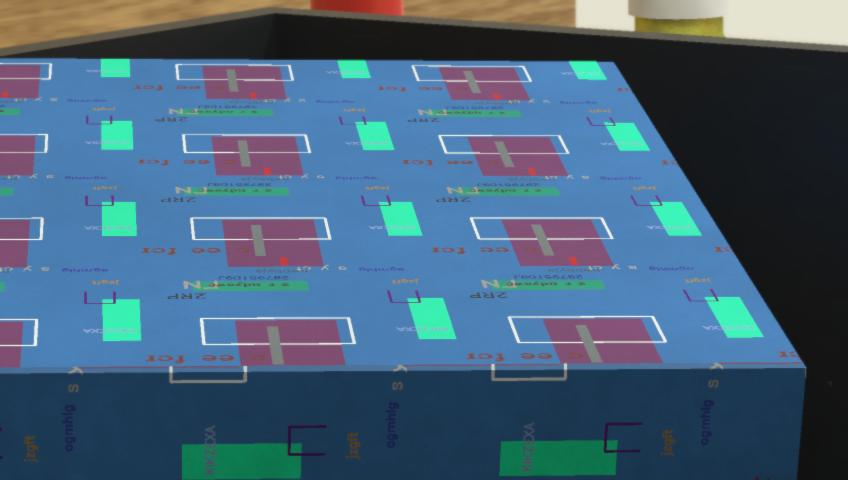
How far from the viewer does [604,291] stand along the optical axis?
53.9cm

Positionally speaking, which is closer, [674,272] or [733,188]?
[674,272]

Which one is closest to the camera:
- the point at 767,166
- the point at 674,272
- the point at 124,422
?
the point at 124,422

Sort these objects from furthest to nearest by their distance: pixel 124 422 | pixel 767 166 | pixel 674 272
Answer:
pixel 767 166 > pixel 674 272 > pixel 124 422

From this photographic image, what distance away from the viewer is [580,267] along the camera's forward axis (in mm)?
551

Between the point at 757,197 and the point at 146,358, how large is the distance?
10.74 inches

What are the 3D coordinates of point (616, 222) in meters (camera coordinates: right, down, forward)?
(0.039, -0.004, 0.577)

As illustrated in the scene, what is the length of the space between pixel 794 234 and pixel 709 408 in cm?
22.7

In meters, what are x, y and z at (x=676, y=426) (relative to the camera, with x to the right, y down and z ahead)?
(0.045, 0.033, 0.508)

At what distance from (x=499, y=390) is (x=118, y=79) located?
0.193m

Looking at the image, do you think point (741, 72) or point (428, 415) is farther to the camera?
point (741, 72)

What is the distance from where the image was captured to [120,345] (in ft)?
1.651

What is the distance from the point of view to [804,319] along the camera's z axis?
73.0cm

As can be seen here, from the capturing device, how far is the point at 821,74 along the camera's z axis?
2.348 ft

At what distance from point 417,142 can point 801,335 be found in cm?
15.3

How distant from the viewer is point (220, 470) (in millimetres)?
501

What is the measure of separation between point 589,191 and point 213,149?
0.083 m

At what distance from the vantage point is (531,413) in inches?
19.85

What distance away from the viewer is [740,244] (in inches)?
29.06

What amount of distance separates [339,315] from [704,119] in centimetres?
23.9

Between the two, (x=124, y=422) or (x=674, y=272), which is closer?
(x=124, y=422)

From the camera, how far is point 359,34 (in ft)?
2.628

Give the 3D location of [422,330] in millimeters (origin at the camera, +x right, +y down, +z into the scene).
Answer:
(0, 16, 516)
